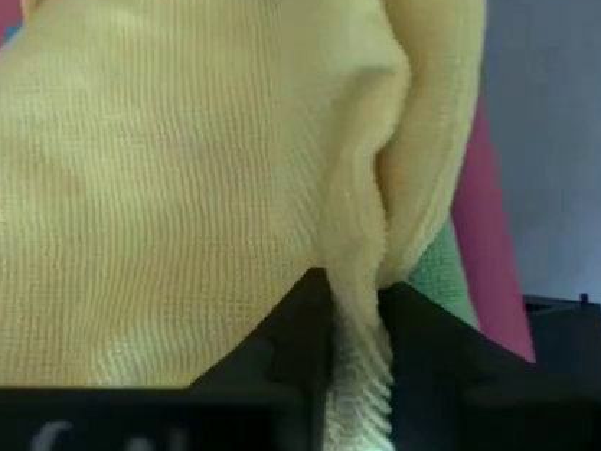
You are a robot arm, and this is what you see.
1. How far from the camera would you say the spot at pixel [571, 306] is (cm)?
58.7 cm.
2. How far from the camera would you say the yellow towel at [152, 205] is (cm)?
12.4 cm.
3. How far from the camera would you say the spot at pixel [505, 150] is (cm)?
107.0 cm.
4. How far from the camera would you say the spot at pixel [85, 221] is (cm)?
12.3 cm.
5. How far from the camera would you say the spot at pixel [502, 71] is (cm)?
108.8 cm.
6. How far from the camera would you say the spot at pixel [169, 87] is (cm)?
13.1 cm.
